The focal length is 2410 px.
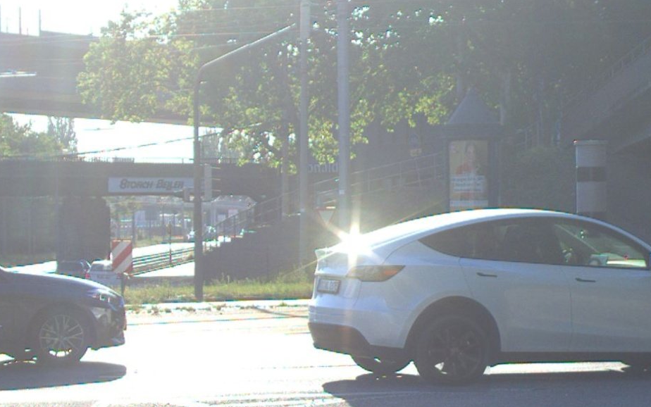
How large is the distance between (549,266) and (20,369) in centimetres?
576

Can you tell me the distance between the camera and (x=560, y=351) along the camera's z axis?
893 inches

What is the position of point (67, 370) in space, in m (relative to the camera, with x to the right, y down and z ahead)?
(-2.66, 1.71, 24.89)

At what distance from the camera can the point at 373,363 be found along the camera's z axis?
2348cm

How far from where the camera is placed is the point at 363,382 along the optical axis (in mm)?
22589

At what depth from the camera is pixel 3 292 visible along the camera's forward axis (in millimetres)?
24996

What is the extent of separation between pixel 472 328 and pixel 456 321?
264 mm

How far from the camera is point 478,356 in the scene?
73.5 feet

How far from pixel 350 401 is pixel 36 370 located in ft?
18.1

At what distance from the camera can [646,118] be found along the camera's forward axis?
257 feet

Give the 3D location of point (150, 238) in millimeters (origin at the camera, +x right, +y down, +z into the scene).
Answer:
(-4163, 829, 57537)

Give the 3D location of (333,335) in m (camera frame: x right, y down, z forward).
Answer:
(0.07, 1.20, 22.00)

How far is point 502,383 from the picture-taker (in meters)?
22.7

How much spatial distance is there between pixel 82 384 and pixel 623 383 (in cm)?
511

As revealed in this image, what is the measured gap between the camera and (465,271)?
22.4 m

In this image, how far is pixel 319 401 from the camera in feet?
67.1
